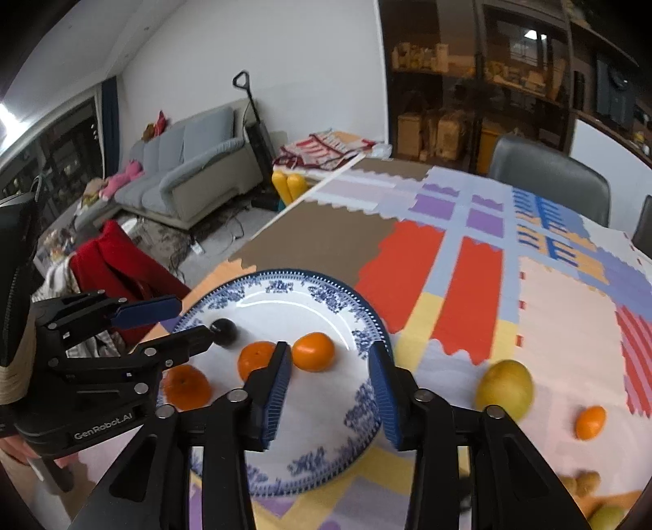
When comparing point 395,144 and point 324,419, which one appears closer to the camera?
point 324,419

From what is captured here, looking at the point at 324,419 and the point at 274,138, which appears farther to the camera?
the point at 274,138

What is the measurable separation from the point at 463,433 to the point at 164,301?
185 millimetres

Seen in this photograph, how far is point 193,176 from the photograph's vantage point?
4.551 ft

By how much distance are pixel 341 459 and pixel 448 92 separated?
1278 mm

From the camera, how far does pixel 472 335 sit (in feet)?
0.656

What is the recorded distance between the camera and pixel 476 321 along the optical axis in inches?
8.23

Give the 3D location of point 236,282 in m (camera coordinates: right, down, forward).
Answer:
(-0.102, 0.002, 0.260)

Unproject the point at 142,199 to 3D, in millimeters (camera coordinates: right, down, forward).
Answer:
(-1702, -740, 1724)

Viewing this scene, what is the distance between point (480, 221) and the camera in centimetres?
31.9

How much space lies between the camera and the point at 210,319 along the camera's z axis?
9.27 inches

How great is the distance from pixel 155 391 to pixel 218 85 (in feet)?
7.986

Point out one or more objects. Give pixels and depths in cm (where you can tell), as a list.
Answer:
- blue-patterned white plate [285, 302]: 24.5 cm
- yellow-green pear [505, 387]: 12.3 cm
- small orange [591, 422]
- greenish fruit [607, 518]
- dark plum [225, 331]: 20.8 cm

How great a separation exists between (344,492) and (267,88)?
205.7cm

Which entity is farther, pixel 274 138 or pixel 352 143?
pixel 274 138

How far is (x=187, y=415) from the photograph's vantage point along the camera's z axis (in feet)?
0.208

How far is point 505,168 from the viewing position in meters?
0.422

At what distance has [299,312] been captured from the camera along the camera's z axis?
23.6cm
